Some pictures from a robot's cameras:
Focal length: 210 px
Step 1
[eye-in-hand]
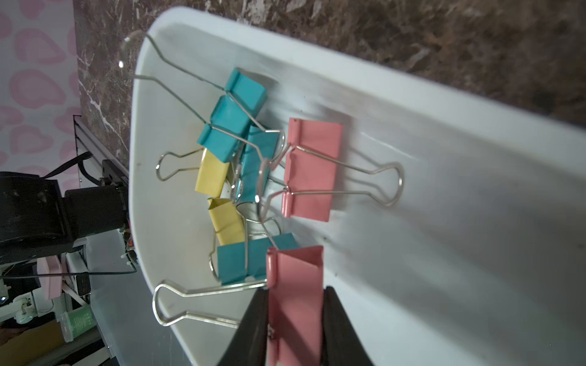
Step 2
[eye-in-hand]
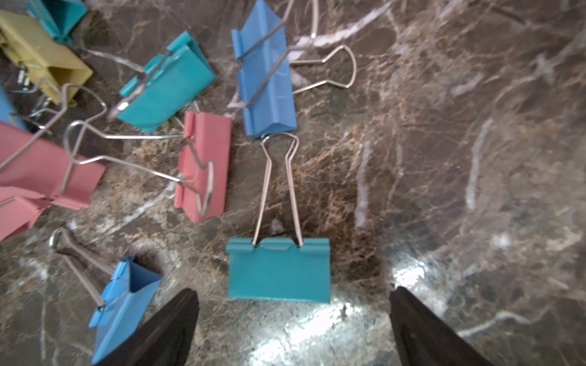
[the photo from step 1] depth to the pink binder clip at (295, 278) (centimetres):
8
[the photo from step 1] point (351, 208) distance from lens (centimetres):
12
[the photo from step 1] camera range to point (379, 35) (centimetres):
10
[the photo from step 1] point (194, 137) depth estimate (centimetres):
15
